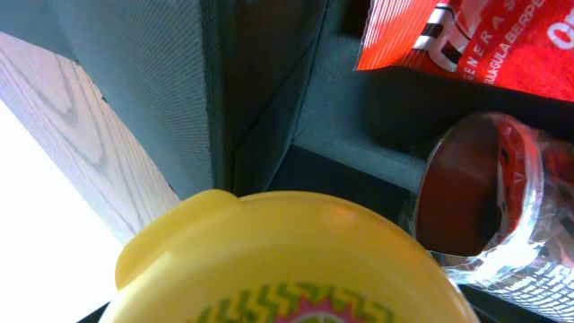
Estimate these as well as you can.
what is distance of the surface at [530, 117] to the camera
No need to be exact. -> roughly 5 inches
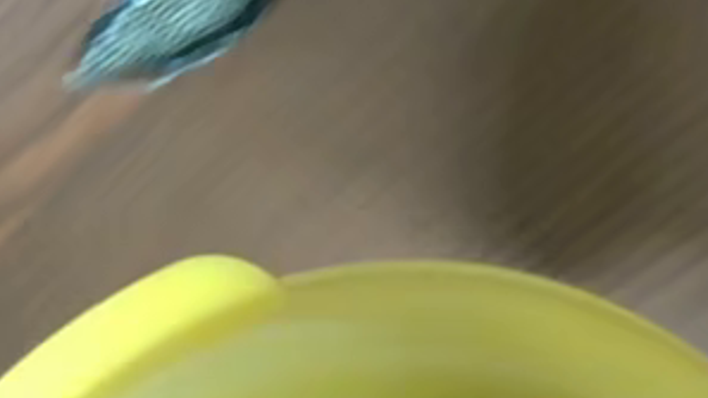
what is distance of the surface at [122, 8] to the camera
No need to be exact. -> roughly 9 inches
